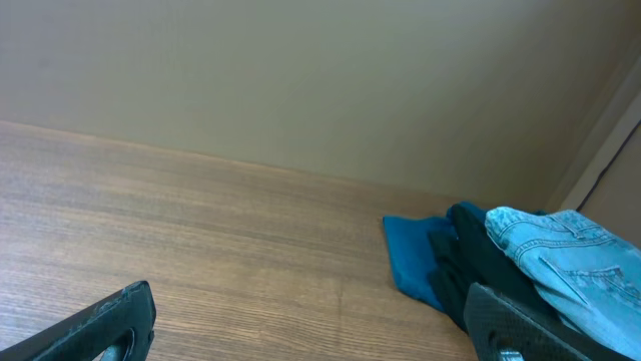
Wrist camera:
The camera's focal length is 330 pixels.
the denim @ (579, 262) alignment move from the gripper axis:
12.5 inches right / 7.2 inches down
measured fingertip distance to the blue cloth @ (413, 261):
14.1 inches
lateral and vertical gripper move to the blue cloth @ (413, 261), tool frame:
4.8 inches right / 7.9 inches down
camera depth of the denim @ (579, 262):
15.4 inches
